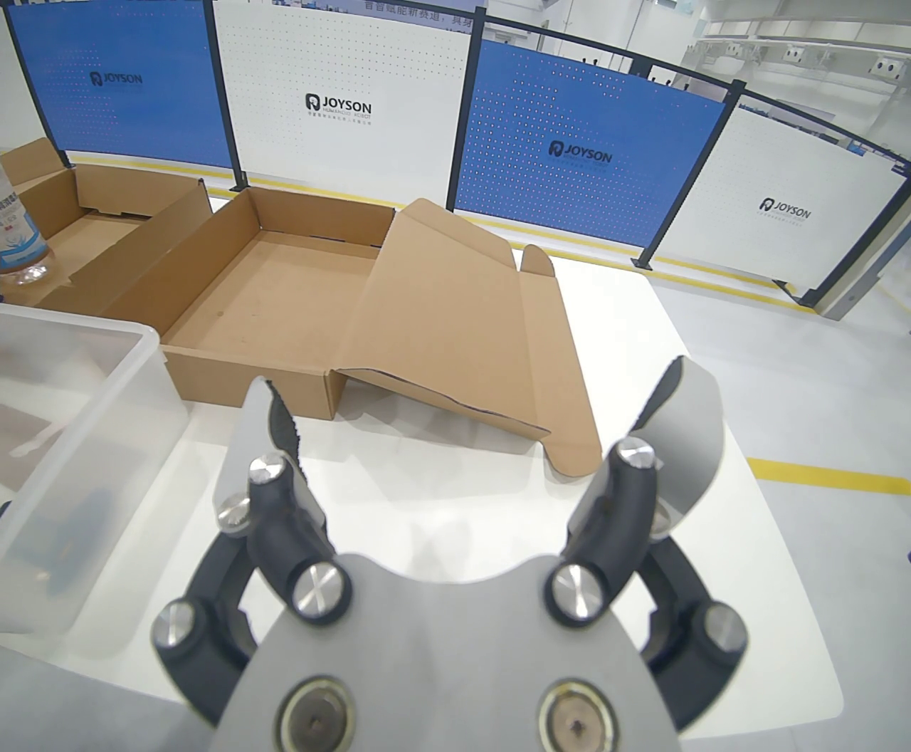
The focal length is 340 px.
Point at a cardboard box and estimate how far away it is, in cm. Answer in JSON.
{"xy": [286, 288], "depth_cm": 42.8}
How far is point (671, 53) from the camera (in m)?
2.23
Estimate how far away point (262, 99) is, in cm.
199.0
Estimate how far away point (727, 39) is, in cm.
222.3
